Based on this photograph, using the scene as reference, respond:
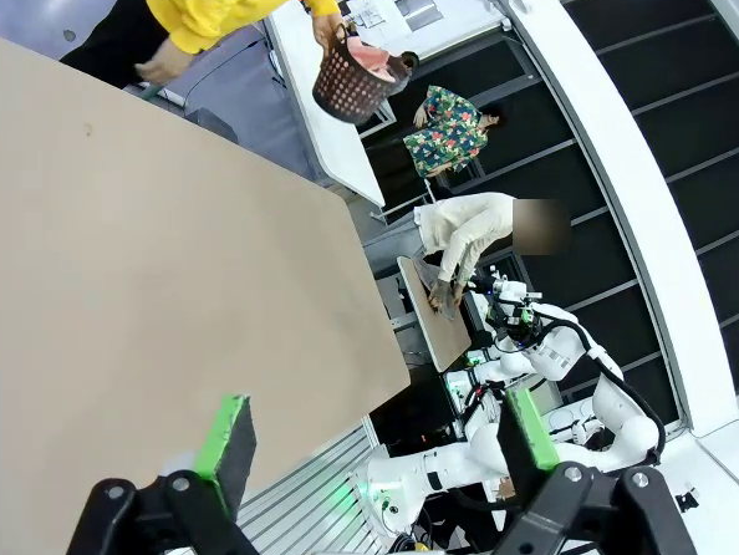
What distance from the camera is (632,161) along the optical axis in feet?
13.595

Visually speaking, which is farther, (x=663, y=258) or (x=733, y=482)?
(x=663, y=258)

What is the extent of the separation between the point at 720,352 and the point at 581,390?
1.649m

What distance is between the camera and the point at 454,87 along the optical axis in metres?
5.166

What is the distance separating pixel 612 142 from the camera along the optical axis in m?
4.222

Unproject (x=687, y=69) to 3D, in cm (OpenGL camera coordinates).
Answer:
(357.3, 236.2, -380.6)

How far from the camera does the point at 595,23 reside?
421.9 centimetres

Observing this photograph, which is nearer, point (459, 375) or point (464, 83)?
point (459, 375)

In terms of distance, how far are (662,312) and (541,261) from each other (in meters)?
1.468

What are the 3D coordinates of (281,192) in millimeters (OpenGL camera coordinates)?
(-192, 186, -963)

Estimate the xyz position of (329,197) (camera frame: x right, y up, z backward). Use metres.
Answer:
(-0.113, 0.223, -1.240)

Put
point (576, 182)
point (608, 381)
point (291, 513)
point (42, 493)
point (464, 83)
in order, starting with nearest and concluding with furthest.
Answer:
point (42, 493) < point (291, 513) < point (608, 381) < point (576, 182) < point (464, 83)

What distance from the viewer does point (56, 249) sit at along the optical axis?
0.393 meters

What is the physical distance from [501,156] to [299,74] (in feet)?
13.069

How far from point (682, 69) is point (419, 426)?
4803mm

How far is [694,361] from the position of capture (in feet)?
12.504

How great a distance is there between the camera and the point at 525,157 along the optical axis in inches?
190.53

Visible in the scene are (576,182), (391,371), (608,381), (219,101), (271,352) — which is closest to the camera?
(271,352)

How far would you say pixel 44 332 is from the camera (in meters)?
0.349

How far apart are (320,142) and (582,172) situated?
417.3cm

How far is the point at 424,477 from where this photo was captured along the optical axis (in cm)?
102.2

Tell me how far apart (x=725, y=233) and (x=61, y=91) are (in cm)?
529.8
